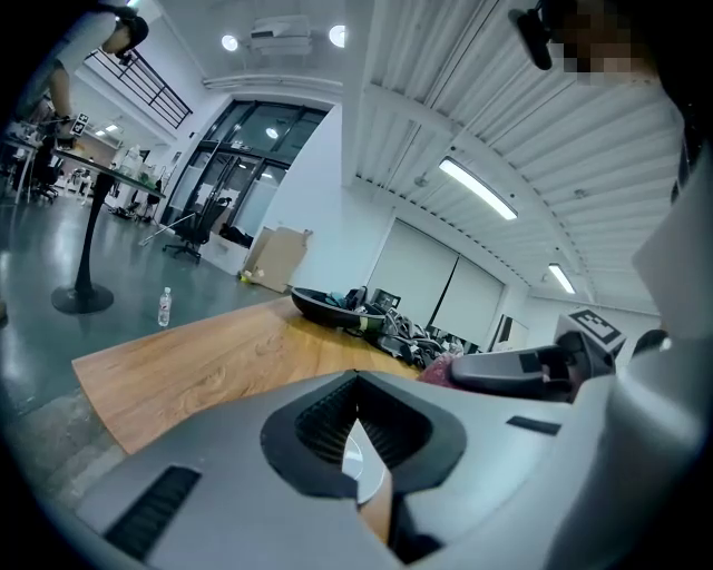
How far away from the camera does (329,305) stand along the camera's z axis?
24.63 inches

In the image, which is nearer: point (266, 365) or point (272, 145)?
point (266, 365)

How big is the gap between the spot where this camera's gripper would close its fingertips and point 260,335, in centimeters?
39.4

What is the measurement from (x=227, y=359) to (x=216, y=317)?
17.2 centimetres

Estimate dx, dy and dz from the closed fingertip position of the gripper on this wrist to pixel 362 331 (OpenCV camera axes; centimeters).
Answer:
(2.1, 14.1, 59.4)

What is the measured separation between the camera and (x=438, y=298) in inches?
139.44

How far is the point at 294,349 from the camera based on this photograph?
41.8cm

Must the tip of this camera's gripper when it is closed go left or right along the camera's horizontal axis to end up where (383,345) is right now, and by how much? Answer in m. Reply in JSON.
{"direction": "right", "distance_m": 0.114}

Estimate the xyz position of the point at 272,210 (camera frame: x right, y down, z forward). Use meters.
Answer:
(-1.666, -1.504, 2.998)

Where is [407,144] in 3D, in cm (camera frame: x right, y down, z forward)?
(65.9, -182.7, 173.2)

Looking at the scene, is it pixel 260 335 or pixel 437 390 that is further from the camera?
pixel 260 335

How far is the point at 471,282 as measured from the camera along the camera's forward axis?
11.716ft

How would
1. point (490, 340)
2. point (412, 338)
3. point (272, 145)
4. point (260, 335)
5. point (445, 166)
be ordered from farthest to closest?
point (490, 340) > point (272, 145) > point (445, 166) > point (412, 338) > point (260, 335)

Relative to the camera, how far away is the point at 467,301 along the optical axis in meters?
3.600

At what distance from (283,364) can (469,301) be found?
14.364 feet

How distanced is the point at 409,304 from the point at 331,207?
255.7 cm

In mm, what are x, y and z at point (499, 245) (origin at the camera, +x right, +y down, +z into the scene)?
(3113, -880, 2939)

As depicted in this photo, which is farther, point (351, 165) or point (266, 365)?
point (351, 165)

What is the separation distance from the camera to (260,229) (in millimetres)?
2982

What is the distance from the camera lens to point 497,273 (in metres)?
3.559

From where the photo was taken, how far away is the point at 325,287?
125.88 inches

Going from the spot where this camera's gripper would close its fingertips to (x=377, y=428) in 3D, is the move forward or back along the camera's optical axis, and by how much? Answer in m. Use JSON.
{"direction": "back", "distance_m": 0.028}

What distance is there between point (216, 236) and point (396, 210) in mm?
3500

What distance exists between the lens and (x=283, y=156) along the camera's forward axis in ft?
10.411

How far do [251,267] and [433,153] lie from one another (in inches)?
135.33

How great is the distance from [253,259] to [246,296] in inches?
45.62

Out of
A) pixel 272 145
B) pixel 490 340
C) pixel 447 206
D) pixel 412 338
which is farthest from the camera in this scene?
pixel 490 340
